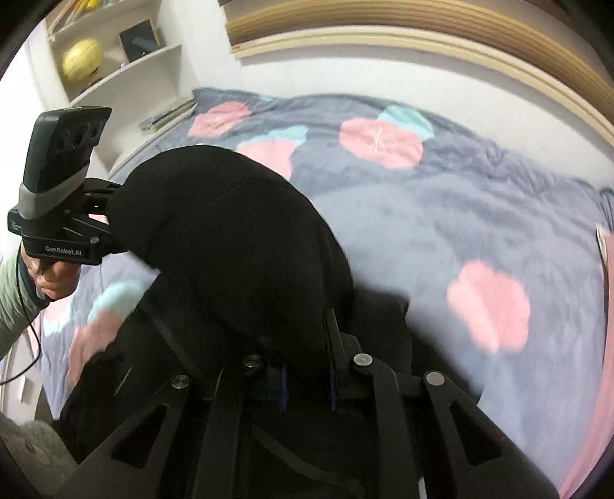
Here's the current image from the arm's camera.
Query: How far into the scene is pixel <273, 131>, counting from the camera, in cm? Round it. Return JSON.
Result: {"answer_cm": 61}
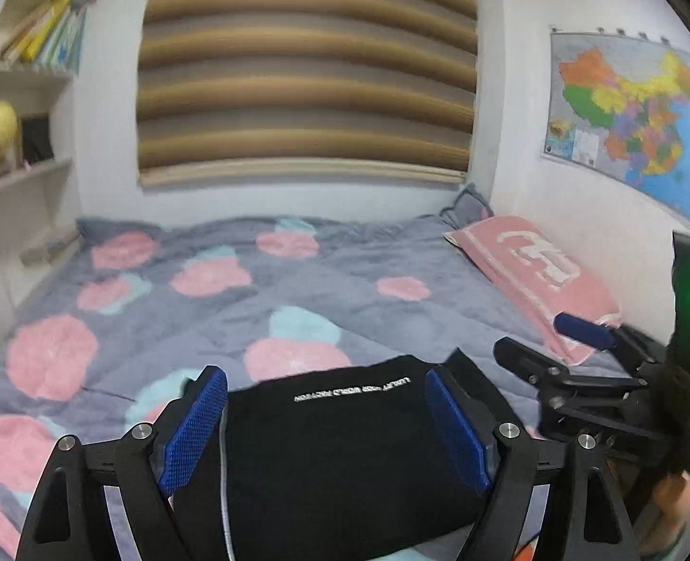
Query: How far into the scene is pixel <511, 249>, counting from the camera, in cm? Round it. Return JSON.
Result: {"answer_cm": 95}
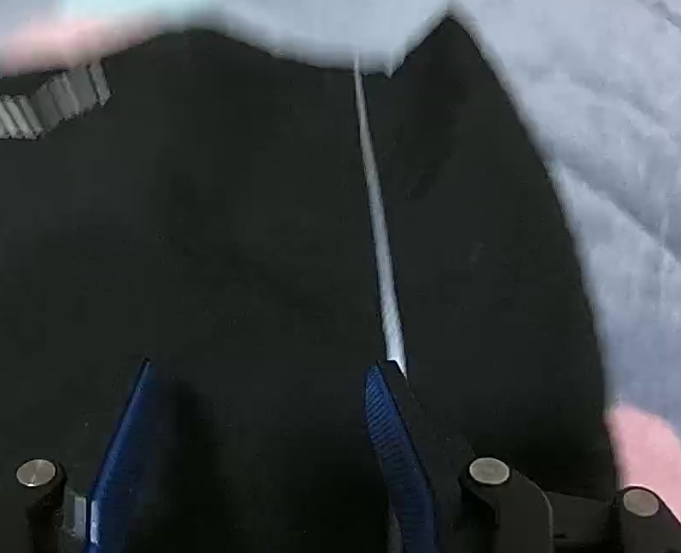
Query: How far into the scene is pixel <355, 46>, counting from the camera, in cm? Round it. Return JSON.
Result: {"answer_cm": 36}
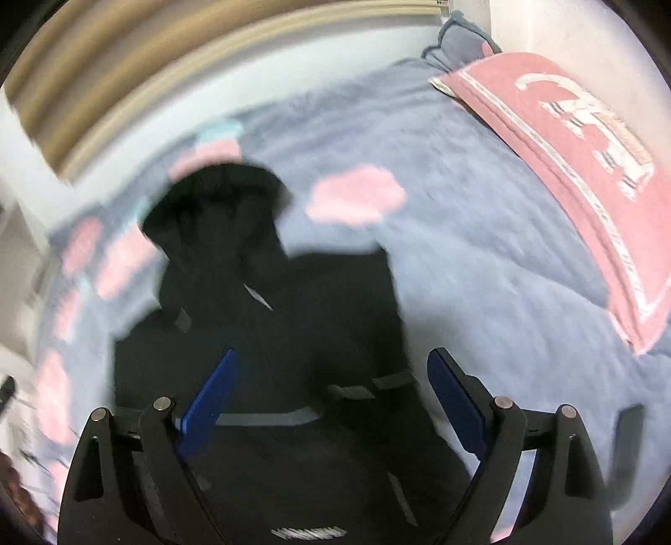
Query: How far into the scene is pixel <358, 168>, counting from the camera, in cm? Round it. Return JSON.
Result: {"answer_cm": 44}
